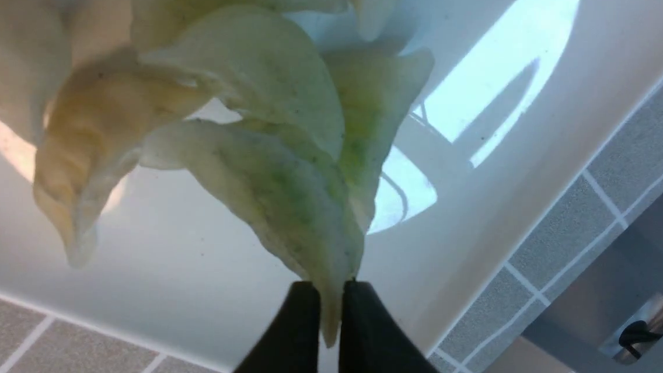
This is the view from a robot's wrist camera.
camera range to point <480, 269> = 195 millimeters.
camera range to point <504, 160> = 193 millimeters.
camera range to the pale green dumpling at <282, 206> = 124 millimeters.
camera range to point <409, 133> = 176 millimeters.
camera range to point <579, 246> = 236 millimeters.
